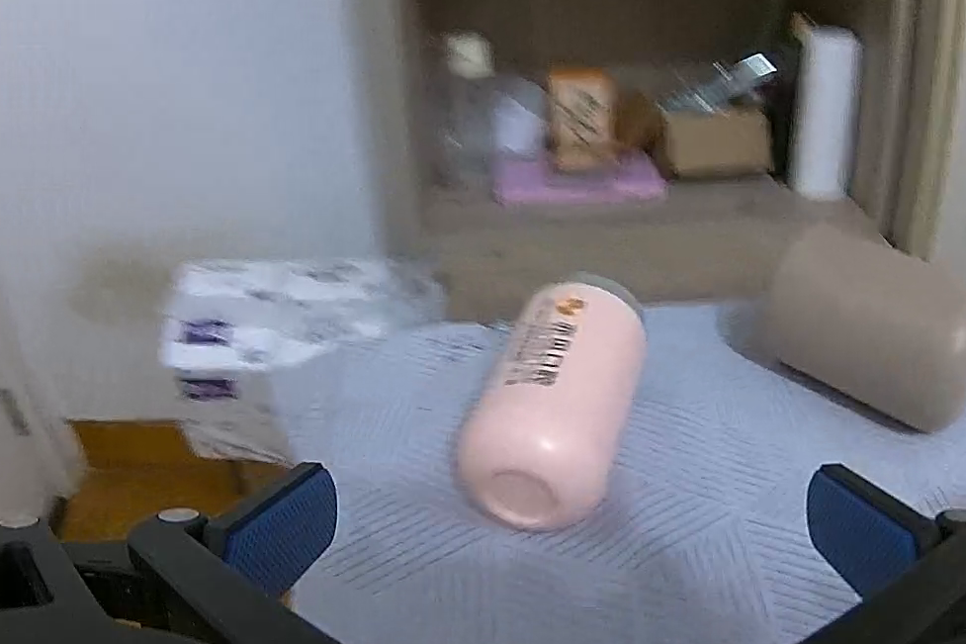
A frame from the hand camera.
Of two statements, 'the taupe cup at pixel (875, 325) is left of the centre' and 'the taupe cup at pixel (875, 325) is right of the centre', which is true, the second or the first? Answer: the second
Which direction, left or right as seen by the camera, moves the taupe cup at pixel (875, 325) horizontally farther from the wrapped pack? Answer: right
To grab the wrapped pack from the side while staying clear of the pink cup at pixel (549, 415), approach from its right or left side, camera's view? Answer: left
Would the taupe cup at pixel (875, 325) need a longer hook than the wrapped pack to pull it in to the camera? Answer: no
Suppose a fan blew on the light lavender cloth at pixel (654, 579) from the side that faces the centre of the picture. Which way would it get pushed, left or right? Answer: right
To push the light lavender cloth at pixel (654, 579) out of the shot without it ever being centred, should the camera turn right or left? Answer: left
